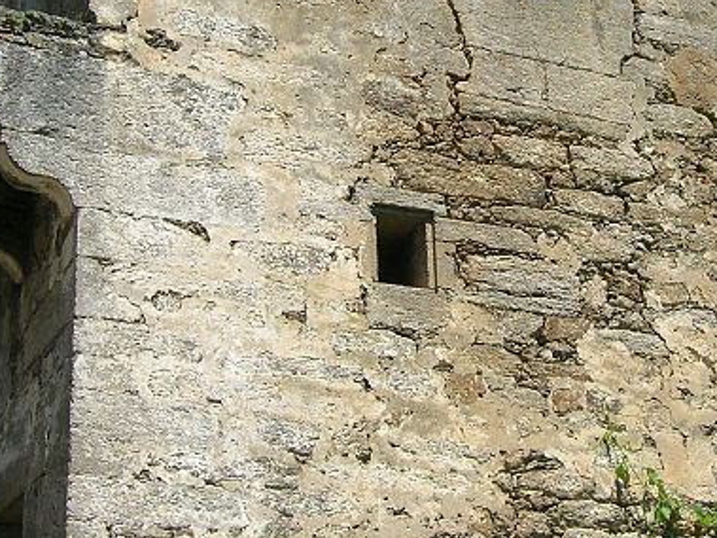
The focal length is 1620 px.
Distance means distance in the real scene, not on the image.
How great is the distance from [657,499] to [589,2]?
7.96 feet

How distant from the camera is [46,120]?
6.45m

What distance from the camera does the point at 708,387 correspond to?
7.32 metres

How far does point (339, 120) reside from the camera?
6.95 m

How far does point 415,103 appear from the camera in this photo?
716cm

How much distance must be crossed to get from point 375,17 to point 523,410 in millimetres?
1862

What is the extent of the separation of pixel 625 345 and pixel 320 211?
152 centimetres

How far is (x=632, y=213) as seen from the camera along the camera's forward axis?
24.5 ft

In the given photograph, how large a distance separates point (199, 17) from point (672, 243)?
241 centimetres

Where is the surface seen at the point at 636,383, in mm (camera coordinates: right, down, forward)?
(1227, 507, 7150)

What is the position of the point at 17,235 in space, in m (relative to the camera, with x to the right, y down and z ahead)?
(-1.46, -0.15, 7.14)

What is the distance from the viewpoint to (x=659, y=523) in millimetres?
6951

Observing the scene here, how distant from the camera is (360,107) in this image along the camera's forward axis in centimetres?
703

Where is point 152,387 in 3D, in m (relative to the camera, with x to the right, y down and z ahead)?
(-0.77, 0.44, 6.21)

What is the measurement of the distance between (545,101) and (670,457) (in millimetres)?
1716

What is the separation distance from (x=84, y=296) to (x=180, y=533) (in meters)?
0.95

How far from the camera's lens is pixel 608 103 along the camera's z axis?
762 centimetres

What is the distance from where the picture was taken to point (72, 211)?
637 centimetres
